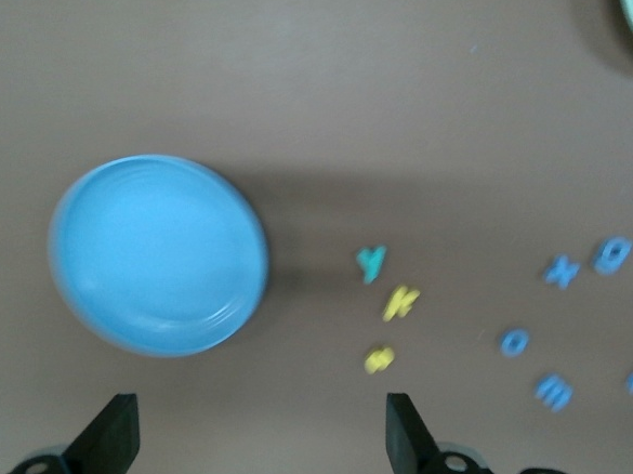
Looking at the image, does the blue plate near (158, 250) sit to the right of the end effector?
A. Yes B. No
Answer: B
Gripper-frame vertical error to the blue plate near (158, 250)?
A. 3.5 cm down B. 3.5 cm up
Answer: B
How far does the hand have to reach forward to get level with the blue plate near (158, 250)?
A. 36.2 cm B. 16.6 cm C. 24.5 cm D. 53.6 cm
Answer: C
